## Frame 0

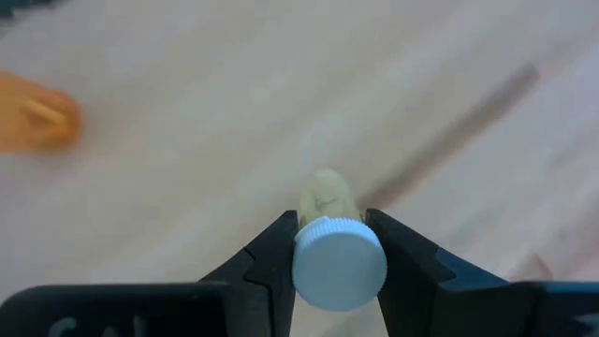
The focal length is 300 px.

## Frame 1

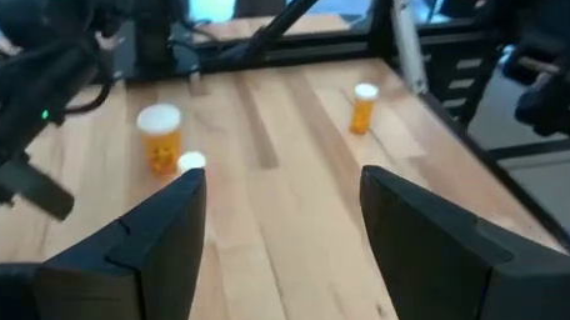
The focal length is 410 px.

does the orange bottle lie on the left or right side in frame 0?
left
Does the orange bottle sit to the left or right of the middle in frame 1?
left
